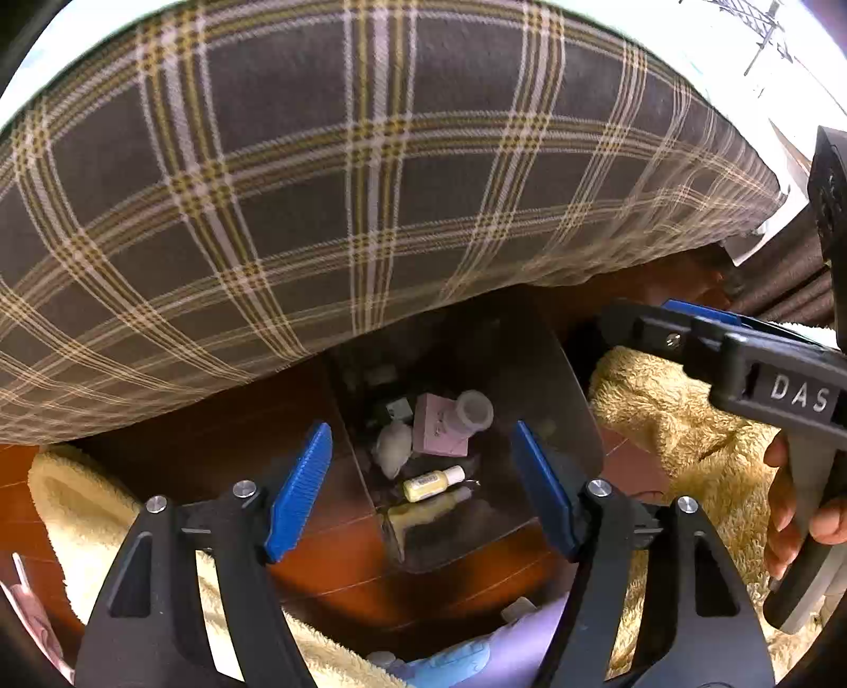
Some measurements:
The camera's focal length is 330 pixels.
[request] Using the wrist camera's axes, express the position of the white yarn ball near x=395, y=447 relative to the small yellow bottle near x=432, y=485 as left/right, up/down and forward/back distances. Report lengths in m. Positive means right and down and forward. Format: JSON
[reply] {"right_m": -0.046, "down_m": -0.045, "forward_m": 0.014}
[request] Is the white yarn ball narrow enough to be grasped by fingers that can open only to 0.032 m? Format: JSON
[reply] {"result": false}
